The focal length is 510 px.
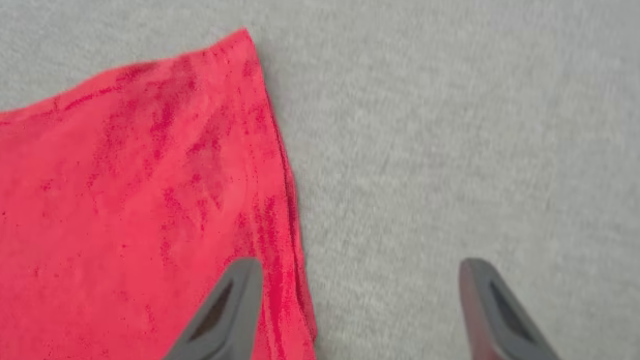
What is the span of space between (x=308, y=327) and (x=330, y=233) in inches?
1.70

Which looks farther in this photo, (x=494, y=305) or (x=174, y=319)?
(x=174, y=319)

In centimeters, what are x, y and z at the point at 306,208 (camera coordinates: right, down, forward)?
(-0.6, 1.3, 23.0)

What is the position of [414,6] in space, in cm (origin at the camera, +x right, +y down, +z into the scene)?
(5.1, -9.3, 28.3)

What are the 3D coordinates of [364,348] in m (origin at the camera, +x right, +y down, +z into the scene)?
(0.018, 0.069, 0.201)

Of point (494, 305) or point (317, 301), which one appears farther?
point (317, 301)

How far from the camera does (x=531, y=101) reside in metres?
0.25

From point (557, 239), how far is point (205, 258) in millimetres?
154

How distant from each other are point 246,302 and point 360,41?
0.678 ft

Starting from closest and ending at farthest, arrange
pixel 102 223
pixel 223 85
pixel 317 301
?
pixel 317 301
pixel 102 223
pixel 223 85

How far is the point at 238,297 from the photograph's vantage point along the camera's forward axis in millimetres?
91

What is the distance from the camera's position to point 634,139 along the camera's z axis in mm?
232

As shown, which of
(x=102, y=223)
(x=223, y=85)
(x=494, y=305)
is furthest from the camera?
(x=223, y=85)

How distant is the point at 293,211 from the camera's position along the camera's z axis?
0.23m

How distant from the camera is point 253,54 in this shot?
0.884ft

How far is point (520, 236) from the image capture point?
0.21 m

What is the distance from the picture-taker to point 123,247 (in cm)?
23.0

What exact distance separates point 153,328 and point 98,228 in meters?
0.06

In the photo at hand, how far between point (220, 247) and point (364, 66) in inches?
4.60

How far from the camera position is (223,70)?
10.54 inches

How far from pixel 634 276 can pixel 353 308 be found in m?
0.12

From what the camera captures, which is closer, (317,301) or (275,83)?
(317,301)

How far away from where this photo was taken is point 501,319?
85mm
